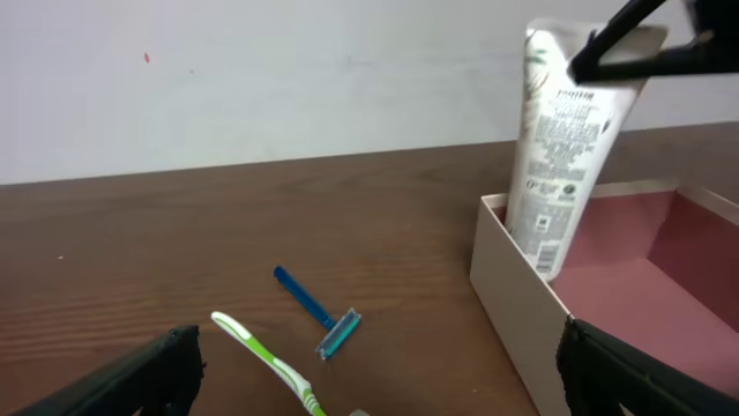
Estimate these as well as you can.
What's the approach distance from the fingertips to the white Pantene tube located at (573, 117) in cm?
about 16.4 cm
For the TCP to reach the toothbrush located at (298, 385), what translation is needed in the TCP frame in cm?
5.1 cm to the left, 15.1 cm down and 10.7 cm forward
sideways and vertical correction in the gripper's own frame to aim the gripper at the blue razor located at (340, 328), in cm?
2.7 cm to the left and 14.8 cm down
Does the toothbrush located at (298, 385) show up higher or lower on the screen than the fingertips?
lower
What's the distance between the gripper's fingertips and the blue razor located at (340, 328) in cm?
about 21.8 cm
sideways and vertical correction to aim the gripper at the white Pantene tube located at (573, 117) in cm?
12.5 cm to the right and 2.1 cm up
